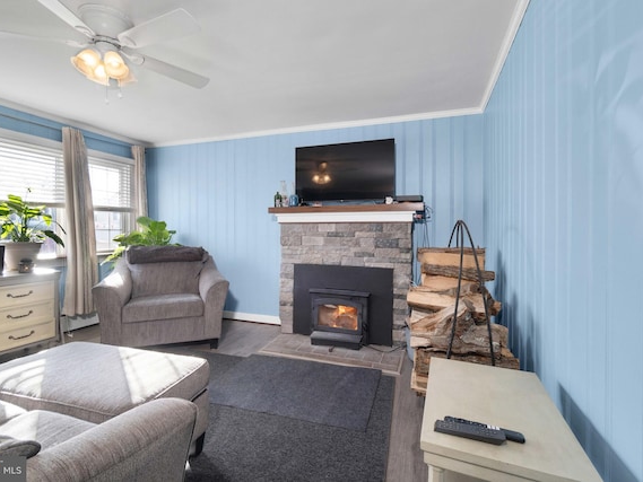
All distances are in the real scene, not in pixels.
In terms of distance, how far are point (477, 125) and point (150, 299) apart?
354 cm

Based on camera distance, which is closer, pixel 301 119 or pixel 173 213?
pixel 301 119

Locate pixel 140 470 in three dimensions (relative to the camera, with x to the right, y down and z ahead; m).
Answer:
(-0.43, 0.55, 0.77)

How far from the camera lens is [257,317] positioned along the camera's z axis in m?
4.03

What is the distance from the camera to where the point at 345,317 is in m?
3.37

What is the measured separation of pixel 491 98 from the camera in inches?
110

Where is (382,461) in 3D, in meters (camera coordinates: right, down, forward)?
(0.29, 1.07, 1.60)

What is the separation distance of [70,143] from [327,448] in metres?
3.88

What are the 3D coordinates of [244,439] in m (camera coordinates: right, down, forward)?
(-0.41, 1.06, 1.73)

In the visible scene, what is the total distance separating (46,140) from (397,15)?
3.63m

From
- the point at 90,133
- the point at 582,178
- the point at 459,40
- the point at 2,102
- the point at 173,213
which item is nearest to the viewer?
the point at 582,178

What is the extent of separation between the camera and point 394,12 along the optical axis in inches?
72.5

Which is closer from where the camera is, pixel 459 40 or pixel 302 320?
pixel 459 40

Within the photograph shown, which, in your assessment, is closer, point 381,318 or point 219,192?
point 381,318

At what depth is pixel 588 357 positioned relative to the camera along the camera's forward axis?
1022 mm

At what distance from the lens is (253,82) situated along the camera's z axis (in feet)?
8.71

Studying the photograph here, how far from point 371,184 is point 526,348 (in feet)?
7.09

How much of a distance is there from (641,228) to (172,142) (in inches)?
187

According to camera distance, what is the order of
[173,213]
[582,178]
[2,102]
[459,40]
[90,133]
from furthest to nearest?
[173,213] > [90,133] > [2,102] > [459,40] > [582,178]

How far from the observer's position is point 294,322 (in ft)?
11.9

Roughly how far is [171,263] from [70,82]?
1.82 metres

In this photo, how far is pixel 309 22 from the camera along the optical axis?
6.21 feet

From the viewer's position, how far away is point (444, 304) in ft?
6.00
